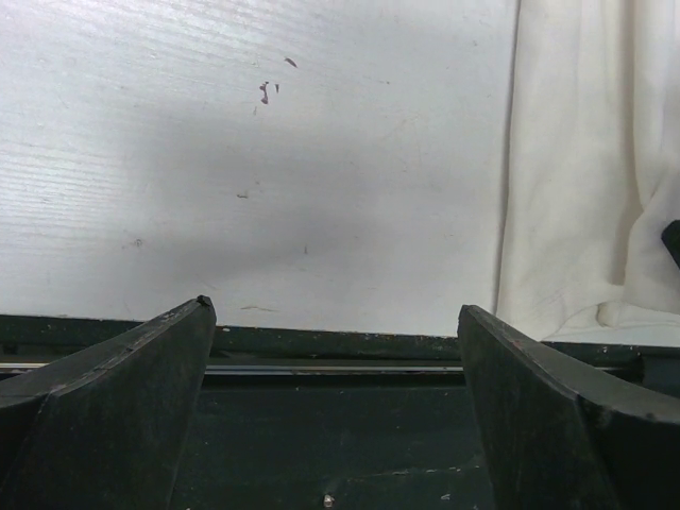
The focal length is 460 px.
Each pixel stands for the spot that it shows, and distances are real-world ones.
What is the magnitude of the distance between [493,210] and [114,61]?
0.188 metres

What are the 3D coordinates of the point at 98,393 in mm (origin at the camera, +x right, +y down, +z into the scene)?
(-46, 27, 88)

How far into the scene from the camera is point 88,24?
0.168m

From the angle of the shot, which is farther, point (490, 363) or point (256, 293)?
point (256, 293)

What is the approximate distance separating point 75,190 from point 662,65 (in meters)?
0.299

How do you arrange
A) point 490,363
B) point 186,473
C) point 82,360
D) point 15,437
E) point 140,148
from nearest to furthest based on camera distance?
point 15,437, point 82,360, point 490,363, point 140,148, point 186,473

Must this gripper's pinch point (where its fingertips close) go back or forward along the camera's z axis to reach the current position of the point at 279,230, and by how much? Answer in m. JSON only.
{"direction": "forward", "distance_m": 0.065}

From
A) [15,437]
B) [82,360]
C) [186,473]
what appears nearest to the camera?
[15,437]

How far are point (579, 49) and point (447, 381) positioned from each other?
19.6cm

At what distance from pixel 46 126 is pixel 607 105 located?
26.6cm

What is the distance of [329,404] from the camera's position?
25.7cm

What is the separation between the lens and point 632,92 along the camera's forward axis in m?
0.247

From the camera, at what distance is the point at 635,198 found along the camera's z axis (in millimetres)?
272

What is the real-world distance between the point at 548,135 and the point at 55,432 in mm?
243

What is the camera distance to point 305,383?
9.79 inches

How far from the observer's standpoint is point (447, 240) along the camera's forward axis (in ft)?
0.794

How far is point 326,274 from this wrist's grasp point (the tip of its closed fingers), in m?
0.080

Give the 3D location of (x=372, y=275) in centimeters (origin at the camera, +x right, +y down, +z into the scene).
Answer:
(1.7, 1.1, 23.6)

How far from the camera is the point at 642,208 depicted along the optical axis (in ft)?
0.905

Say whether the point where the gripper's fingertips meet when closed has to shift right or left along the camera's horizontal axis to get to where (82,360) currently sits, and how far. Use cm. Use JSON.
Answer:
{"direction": "left", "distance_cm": 5.1}

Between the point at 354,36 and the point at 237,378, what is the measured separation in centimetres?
17.1

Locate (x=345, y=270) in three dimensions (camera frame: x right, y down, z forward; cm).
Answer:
(0.3, 0.8, 23.1)

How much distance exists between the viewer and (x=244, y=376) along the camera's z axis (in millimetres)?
236

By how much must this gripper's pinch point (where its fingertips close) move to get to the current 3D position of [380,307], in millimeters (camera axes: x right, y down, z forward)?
(24, 9, 95)

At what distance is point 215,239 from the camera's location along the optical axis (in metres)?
0.207

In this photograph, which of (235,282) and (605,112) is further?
(605,112)
